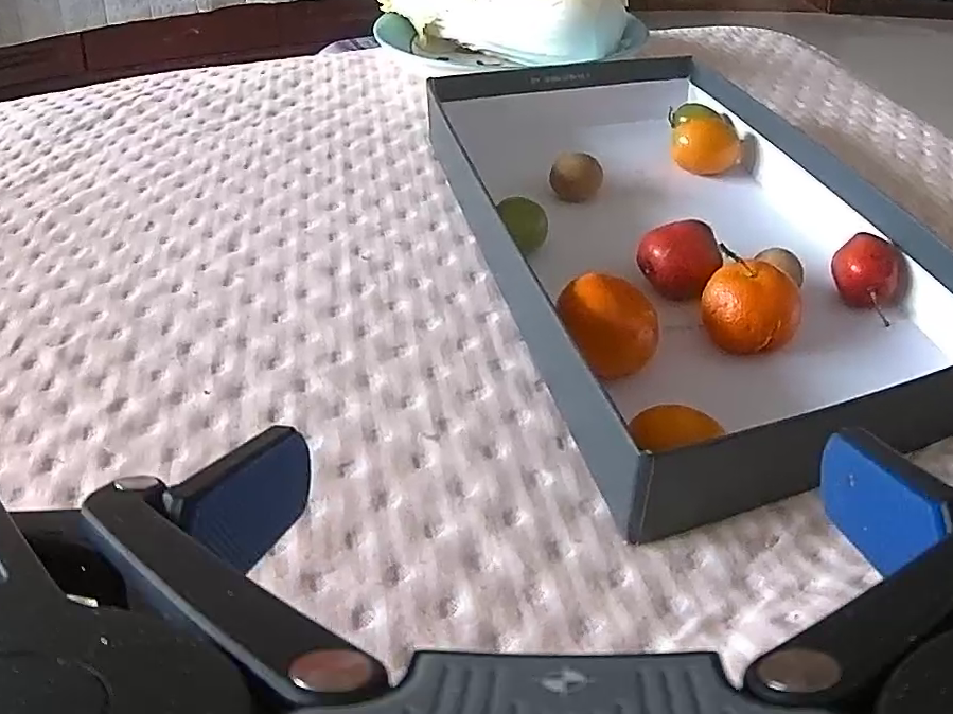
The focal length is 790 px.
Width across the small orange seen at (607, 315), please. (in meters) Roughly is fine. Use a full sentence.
A grasp on the small orange seen at (607, 315) requires a jaw opening of about 0.03m.
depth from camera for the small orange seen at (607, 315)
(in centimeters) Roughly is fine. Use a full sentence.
Seen from the camera, the small orange seen at (607, 315) lies at a depth of 27cm.
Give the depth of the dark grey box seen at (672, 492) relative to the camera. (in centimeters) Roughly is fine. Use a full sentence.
Looking through the camera, the dark grey box seen at (672, 492) is about 22cm away.
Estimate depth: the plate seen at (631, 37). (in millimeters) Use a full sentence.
From where the picture was taken, the plate seen at (631, 37) is about 567mm away.
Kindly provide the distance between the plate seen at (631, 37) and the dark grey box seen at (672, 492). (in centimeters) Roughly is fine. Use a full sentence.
From the plate seen at (631, 37) to the dark grey box seen at (672, 492) it is 41cm.
